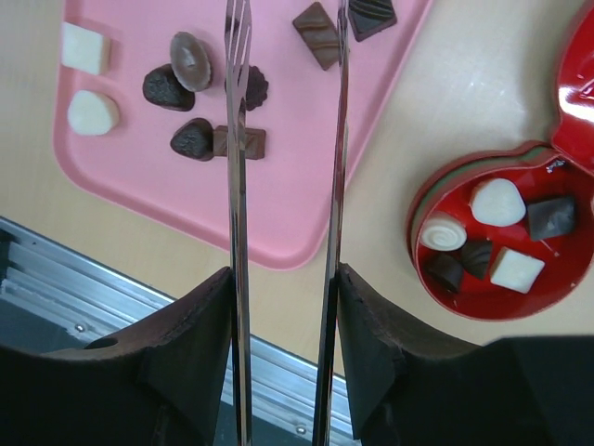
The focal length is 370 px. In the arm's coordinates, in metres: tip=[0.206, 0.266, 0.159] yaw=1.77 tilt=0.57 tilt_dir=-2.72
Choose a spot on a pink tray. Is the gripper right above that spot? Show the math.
Pink tray: at (128, 166)
Where the gripper would land: (317, 197)
Gap right in the picture ≈ -0.148 m
Gap up in the picture ≈ 0.021 m
Picture right, in the arm's axes = (cos(yaw), sin(yaw)) = (cos(1.77), sin(1.77)) = (-0.198, 0.980)
Picture up, in the arm's axes = (-sin(yaw), cos(yaw)) = (-0.980, -0.198)
Move = gap right × picture right + gap up × picture up = -0.148 × (-0.198, 0.980) + 0.021 × (-0.980, -0.198) = (0.009, -0.149) m
Target = tip + move = (0.206, 0.266) + (0.009, -0.149) = (0.215, 0.117) m
Distance to move = √(0.009² + (-0.149)²) = 0.149 m
Lined up (within 0.02 m)? 0.149 ≥ 0.02, so no
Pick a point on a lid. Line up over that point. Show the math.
Lid: at (574, 134)
Where the gripper would land: (317, 197)
Gap right in the picture ≈ 0.154 m
Gap up in the picture ≈ 0.047 m
Picture right, in the arm's axes = (cos(yaw), sin(yaw)) = (cos(1.77), sin(1.77)) = (-0.198, 0.980)
Picture up, in the arm's axes = (-sin(yaw), cos(yaw)) = (-0.980, -0.198)
Move = gap right × picture right + gap up × picture up = 0.154 × (-0.198, 0.980) + 0.047 × (-0.980, -0.198) = (-0.077, 0.142) m
Target = tip + move = (0.206, 0.266) + (-0.077, 0.142) = (0.129, 0.408) m
Distance to move = √((-0.077)² + 0.142²) = 0.162 m
Already lined up (within 0.02 m)? 0.162 ≥ 0.02, so no
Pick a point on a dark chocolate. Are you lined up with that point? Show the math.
Dark chocolate: at (551, 217)
Where the gripper would land: (317, 197)
Gap right in the picture ≈ 0.155 m
Gap up in the picture ≈ -0.006 m
Picture right, in the arm's axes = (cos(yaw), sin(yaw)) = (cos(1.77), sin(1.77)) = (-0.198, 0.980)
Picture up, in the arm's axes = (-sin(yaw), cos(yaw)) = (-0.980, -0.198)
Move = gap right × picture right + gap up × picture up = 0.155 × (-0.198, 0.980) + (-0.006) × (-0.980, -0.198) = (-0.025, 0.153) m
Target = tip + move = (0.206, 0.266) + (-0.025, 0.153) = (0.181, 0.419) m
Distance to move = √((-0.025)² + 0.153²) = 0.155 m
Lined up (within 0.02 m)? 0.155 ≥ 0.02, so no
